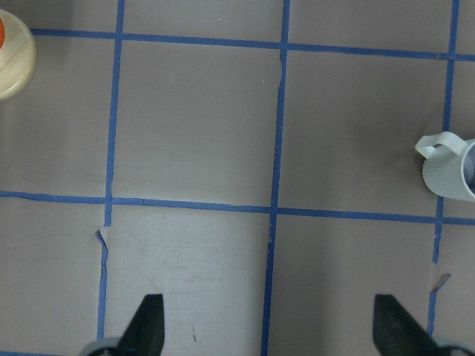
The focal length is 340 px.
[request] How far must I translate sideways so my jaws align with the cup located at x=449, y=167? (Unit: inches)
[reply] Right 9.8 inches.
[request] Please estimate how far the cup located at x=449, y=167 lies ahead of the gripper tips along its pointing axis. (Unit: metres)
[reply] 0.270 metres.
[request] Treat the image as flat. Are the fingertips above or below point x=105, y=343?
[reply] Above.
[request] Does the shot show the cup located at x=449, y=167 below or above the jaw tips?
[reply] Above.
